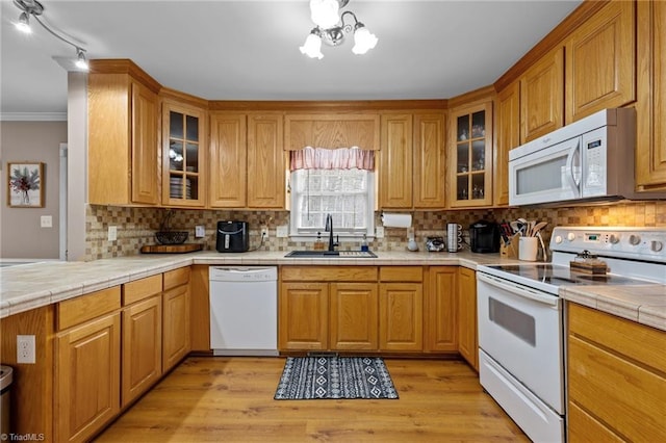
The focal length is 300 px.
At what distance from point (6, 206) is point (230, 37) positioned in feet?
10.4

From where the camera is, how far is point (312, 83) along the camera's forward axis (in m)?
2.53

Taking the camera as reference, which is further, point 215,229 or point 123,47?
point 215,229

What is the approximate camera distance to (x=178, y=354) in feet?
7.78

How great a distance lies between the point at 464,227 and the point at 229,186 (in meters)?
2.39

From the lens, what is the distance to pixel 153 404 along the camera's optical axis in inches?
76.4

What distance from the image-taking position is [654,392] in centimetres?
97

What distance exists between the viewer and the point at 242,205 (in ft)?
9.47

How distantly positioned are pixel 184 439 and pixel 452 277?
6.97ft

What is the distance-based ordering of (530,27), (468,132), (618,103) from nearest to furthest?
1. (618,103)
2. (530,27)
3. (468,132)

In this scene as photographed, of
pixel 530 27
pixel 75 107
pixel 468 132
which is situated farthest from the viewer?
pixel 468 132

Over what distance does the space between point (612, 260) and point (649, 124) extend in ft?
2.46

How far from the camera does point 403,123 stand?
2855 millimetres

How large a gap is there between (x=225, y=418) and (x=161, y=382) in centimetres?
72

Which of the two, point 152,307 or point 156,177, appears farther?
point 156,177

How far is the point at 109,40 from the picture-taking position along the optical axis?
1.96 meters

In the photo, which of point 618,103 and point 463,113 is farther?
point 463,113

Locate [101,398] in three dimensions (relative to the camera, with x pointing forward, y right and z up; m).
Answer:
(1.60, -1.23, -0.94)

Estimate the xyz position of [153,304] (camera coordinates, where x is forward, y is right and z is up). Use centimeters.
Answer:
(205, -122, -56)

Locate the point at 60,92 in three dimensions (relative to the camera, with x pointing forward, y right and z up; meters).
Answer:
(2.69, -2.43, 1.15)

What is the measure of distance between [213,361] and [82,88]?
92.1 inches

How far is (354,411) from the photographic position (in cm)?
187

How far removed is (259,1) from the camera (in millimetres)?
1617
